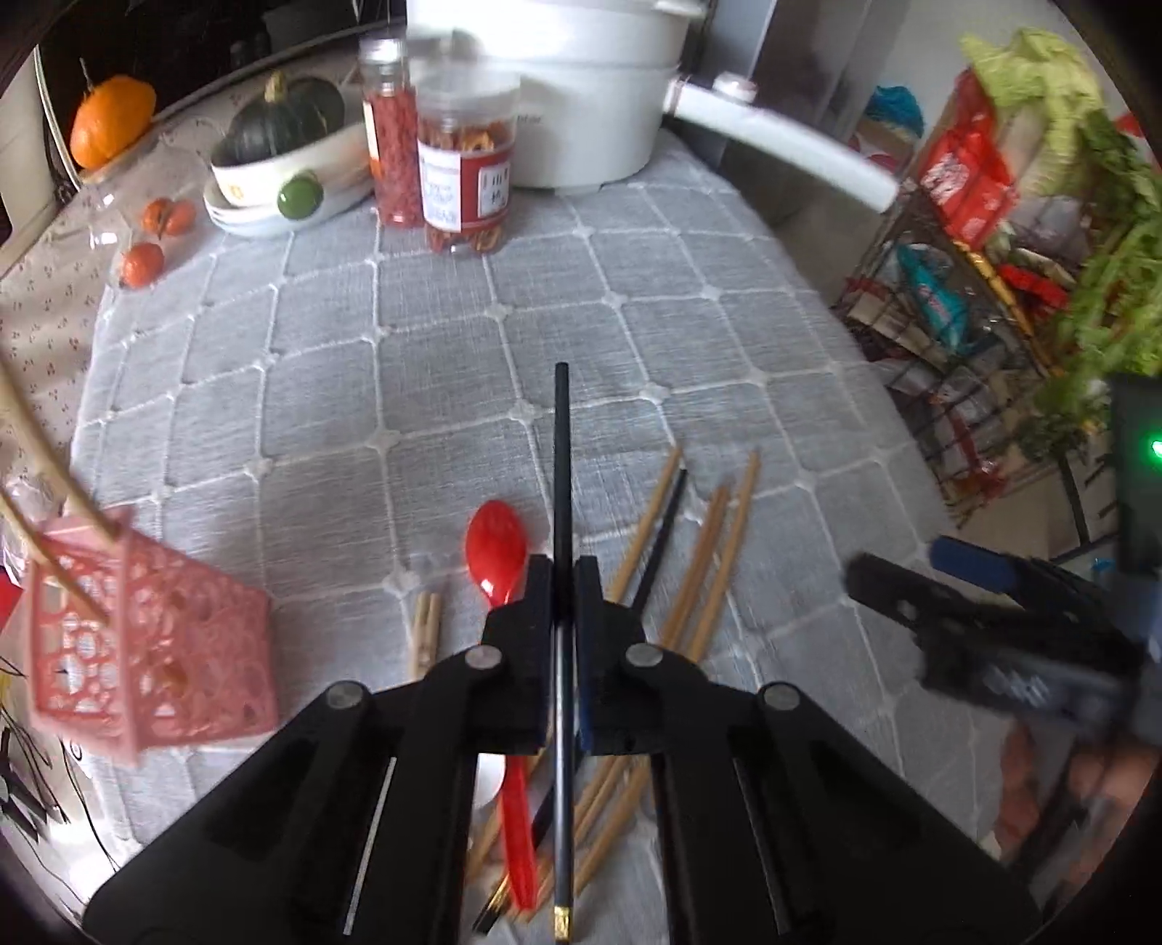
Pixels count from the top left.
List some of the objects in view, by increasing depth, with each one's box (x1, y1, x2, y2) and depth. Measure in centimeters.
wooden chopstick: [465, 446, 682, 882]; 13.2 cm
wooden chopstick: [575, 452, 760, 896]; 14.5 cm
wooden chopstick: [536, 486, 730, 911]; 15.2 cm
plastic jar: [416, 65, 520, 253]; 17.9 cm
red spoon: [466, 499, 537, 910]; 18.4 cm
white bowl: [211, 87, 370, 207]; 22.1 cm

